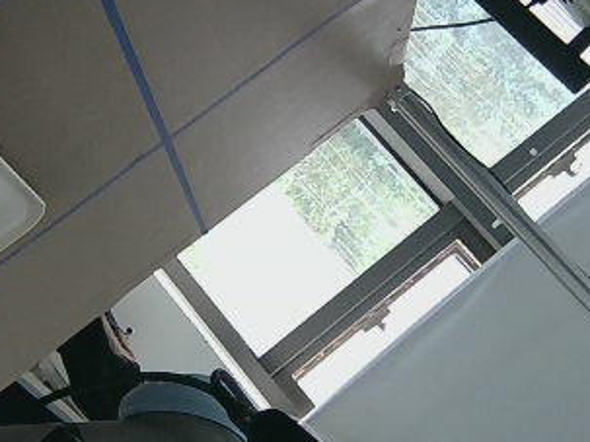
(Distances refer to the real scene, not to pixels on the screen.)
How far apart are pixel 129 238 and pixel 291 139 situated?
0.280m

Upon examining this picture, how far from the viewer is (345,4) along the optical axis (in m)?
1.053

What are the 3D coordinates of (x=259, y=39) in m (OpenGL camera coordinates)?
(-0.038, 0.196, -0.978)

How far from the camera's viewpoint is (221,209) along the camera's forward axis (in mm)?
1335

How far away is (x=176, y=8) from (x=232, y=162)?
42.5 cm

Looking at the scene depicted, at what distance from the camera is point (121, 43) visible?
0.797 meters

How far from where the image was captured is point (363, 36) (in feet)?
3.839

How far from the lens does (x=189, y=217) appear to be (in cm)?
127.1

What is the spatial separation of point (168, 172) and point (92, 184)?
0.133m

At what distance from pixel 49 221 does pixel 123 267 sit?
0.943 feet

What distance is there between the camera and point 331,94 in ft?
4.153

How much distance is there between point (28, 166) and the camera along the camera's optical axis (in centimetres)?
85.8

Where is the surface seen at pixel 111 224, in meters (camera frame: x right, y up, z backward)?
(-0.226, -0.005, -1.113)

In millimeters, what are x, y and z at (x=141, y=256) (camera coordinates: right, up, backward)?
(-218, -50, -1276)

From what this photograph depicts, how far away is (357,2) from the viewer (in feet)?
3.523

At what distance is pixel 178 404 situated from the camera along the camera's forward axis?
54.1cm
